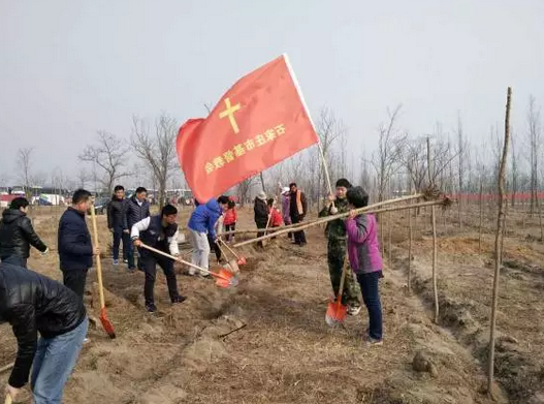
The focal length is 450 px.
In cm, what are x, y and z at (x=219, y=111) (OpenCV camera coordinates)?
(-57, -98, 488)

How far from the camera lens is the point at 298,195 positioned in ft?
39.3

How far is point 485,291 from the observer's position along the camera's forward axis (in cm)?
769

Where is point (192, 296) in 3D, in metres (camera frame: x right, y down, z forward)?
(-1.31, 1.55, 7.47)

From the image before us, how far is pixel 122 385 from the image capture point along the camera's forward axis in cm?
432

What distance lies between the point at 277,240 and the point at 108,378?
32.2ft

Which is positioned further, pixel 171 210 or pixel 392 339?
pixel 171 210

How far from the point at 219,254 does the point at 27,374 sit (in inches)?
314

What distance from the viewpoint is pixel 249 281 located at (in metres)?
8.49

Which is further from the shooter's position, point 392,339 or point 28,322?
point 392,339

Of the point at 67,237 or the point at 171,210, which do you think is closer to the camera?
the point at 67,237

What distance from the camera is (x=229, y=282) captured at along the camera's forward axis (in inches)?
291

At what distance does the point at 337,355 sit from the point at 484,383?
144cm

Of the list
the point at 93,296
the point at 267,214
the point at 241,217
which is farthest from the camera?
the point at 241,217

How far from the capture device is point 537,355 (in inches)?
188

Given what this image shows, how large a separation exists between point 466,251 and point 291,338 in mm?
8242

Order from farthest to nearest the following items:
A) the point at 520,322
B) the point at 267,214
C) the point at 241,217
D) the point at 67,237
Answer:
1. the point at 241,217
2. the point at 267,214
3. the point at 520,322
4. the point at 67,237

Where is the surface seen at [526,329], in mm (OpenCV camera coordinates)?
(3220, 1603, 5754)

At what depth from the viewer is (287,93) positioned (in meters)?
4.91

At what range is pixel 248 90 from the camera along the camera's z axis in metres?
4.91

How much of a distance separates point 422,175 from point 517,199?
35571mm

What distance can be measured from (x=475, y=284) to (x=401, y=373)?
4.58 metres

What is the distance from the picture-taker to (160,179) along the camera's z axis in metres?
23.8
